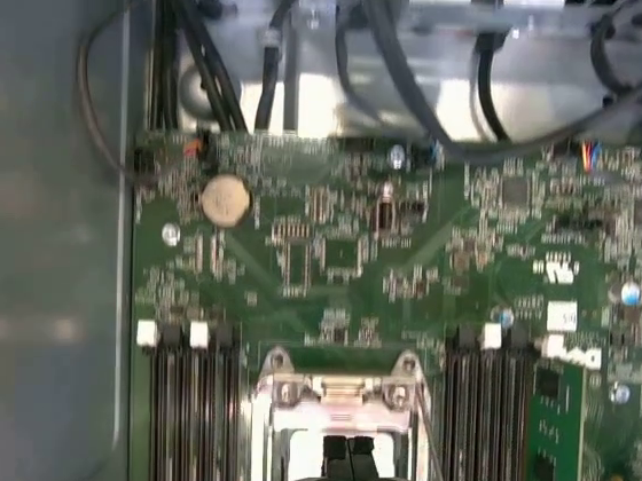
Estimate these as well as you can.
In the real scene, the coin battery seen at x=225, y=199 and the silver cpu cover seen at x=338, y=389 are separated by 9 centimeters, point to point.
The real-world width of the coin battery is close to 2 centimeters.
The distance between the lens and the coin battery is 19 centimeters.
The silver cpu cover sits 19 centimeters from the camera.
